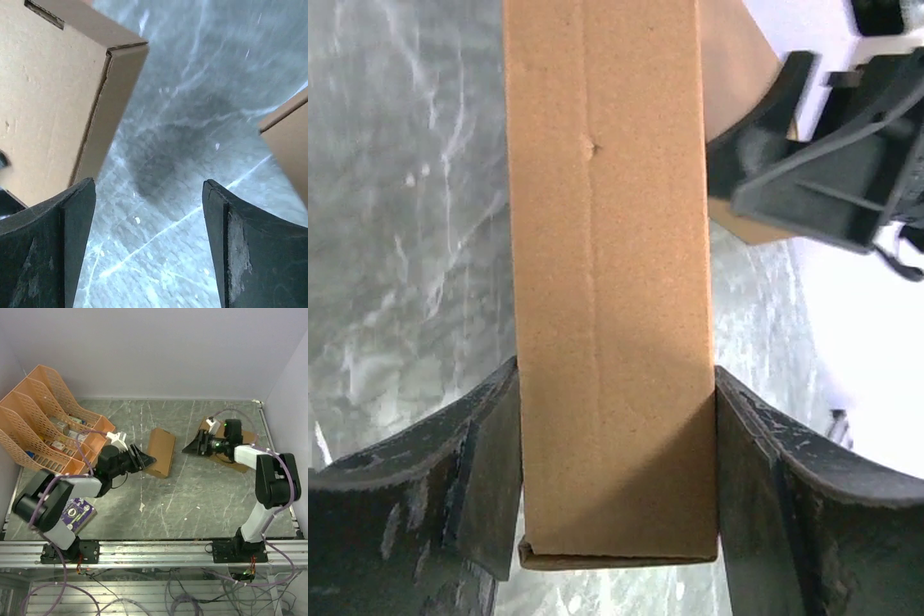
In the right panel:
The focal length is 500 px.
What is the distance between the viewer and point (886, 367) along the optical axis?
678 mm

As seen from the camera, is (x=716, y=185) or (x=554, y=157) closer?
(x=554, y=157)

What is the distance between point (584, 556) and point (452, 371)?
4.92 inches

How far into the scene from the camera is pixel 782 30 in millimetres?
645

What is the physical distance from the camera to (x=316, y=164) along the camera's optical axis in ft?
0.637

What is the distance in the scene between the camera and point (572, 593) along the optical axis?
0.262 metres

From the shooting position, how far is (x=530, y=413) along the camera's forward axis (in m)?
0.127

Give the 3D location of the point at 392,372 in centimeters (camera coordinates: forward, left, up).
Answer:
(20.5, 9.1, -2.6)

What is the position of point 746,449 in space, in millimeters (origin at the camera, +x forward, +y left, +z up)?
(98, -26, -28)

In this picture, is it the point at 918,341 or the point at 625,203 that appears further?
the point at 918,341

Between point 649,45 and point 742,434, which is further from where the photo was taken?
point 649,45

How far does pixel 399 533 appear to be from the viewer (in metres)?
0.066

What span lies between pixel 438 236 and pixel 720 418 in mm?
165

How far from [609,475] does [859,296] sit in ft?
2.106

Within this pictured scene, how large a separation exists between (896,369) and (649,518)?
2.175ft

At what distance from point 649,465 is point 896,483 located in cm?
6.7

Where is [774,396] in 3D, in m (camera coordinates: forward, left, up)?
(0.512, -0.163, -0.092)

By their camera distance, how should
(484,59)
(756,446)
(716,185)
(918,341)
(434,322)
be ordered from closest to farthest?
(756,446), (434,322), (484,59), (716,185), (918,341)

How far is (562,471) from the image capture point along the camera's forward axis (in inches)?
4.96

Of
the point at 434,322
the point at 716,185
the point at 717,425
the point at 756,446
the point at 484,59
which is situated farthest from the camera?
the point at 716,185

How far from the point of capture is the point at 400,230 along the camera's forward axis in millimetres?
217

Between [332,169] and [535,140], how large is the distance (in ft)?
0.390

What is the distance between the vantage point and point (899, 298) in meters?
0.645
